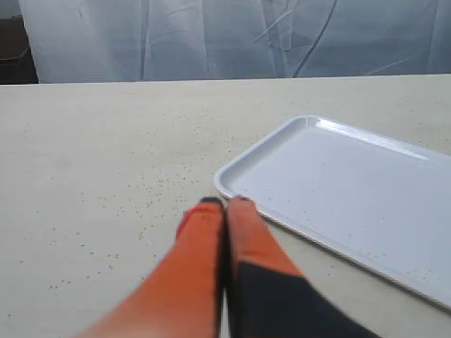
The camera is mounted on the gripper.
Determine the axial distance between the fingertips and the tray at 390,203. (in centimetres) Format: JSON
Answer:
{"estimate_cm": 26.5}
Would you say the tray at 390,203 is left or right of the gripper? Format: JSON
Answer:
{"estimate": "right"}
